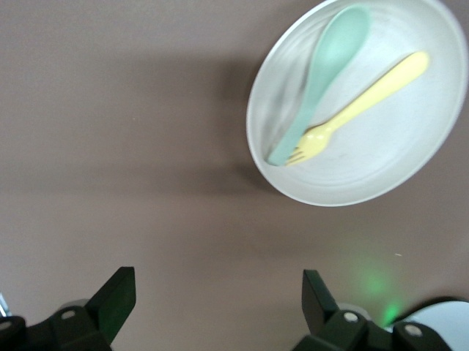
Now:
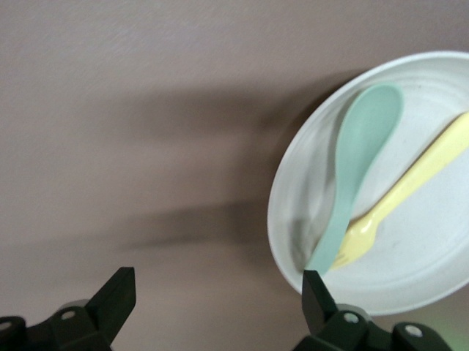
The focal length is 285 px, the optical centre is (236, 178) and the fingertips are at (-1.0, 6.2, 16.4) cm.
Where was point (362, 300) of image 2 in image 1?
[306, 195]
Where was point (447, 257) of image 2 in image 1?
[377, 173]
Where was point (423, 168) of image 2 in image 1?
[374, 93]
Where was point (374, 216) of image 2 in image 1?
[329, 126]
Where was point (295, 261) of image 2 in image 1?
[263, 152]
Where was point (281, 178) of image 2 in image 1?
[263, 75]
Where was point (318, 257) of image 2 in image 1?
[277, 151]
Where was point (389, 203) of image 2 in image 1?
[343, 118]
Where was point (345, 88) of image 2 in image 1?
[329, 3]
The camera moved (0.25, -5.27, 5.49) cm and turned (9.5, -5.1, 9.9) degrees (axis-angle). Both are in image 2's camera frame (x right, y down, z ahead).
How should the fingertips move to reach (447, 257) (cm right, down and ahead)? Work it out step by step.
Match in image 1: (377, 173)
Lens distortion: small
With the camera's turn undone = (377, 173) rotated by (-9.5, 5.1, -9.9) degrees = (412, 193)
Parallax in y = 193 - 257 = -64 px
Pixels from centre = 193 - 178 = 15 px
Depth = (focal length * move down - pixels from centre * move ahead) / parallax = (285 * (-5.27) - 15 * 5.49) / (-64) = (-1501.95 - 82.35) / (-64) = -1584.3 / (-64) = 24.8 cm
Right of the camera ≈ 18.6 cm
Down from the camera ≈ 7.0 cm
Offset = (right, down, depth) - fingertips = (18.6, 7.0, 24.8) - (-1.0, 6.2, 16.4) = (19.6, 0.8, 8.4) cm
Between the fingers? no
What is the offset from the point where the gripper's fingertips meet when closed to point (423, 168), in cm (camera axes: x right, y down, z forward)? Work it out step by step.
Match in image 1: (374, 93)
Lens distortion: small
With the camera's turn undone = (374, 93) rotated by (-9.5, 5.1, -9.9) degrees = (387, 115)
Parallax in y = 115 - 168 = -53 px
Pixels from centre = 115 - 178 = -63 px
Depth = (focal length * move down - pixels from centre * move ahead) / parallax = (285 * (-5.27) - (-63) * 5.49) / (-53) = (-1501.95 - (-345.87)) / (-53) = -1156.08 / (-53) = 21.8 cm
Right of the camera ≈ 14.5 cm
Down from the camera ≈ -0.8 cm
Offset = (right, down, depth) - fingertips = (14.5, -0.8, 21.8) - (-1.0, 6.2, 16.4) = (15.5, -7.0, 5.4) cm
Between the fingers? no
